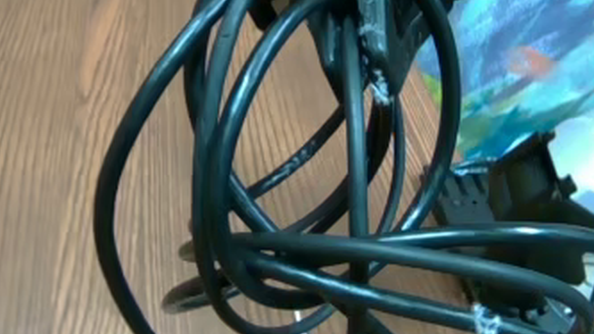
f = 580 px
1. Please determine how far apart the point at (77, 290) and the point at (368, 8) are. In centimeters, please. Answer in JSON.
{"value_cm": 43.6}
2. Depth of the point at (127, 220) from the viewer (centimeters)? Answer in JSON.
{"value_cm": 55.2}
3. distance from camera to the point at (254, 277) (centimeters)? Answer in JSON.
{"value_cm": 13.0}
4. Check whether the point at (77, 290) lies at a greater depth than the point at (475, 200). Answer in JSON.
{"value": false}
